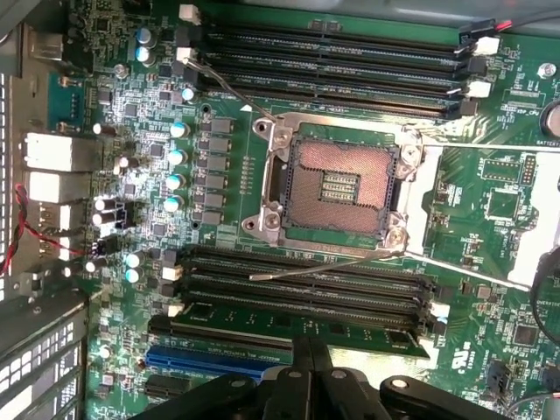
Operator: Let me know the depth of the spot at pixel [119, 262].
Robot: Close to 0.210 metres.
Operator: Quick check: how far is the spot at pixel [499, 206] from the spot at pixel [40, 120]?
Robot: They're about 0.255 metres apart.
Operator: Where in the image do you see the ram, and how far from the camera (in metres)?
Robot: [302, 325], 0.192 metres
